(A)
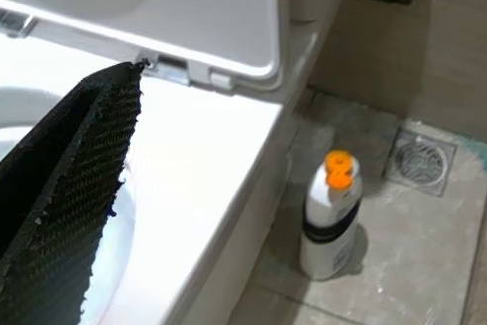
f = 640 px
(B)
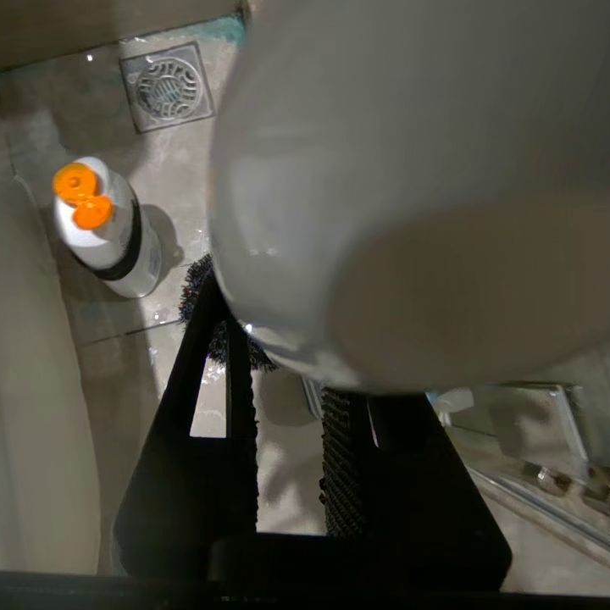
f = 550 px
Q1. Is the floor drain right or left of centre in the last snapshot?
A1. left

